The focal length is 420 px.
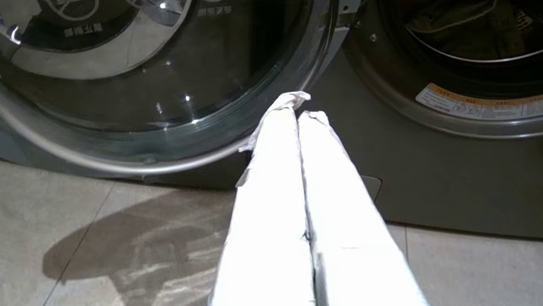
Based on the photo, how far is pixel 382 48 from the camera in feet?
2.195

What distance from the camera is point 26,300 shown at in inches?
30.37

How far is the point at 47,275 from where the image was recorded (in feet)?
2.662

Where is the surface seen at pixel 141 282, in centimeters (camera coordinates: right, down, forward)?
(-26.1, 25.6, 81.4)

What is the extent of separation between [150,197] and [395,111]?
58.9 centimetres

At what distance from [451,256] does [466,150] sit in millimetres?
271

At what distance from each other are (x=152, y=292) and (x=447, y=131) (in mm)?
626

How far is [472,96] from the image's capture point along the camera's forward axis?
0.706 metres

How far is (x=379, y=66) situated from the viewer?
0.683 meters

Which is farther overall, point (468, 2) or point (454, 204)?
point (454, 204)

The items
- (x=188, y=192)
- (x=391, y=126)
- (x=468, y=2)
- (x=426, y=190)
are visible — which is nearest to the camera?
(x=468, y=2)

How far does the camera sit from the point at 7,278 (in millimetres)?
801

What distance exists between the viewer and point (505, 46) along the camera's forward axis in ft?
2.255

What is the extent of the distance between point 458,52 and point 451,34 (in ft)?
0.137

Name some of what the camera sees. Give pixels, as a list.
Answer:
- open door [130,36]

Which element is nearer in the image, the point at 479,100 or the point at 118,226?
the point at 479,100

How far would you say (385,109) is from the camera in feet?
2.330

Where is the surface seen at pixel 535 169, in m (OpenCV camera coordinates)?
(0.480, 0.029, 0.765)
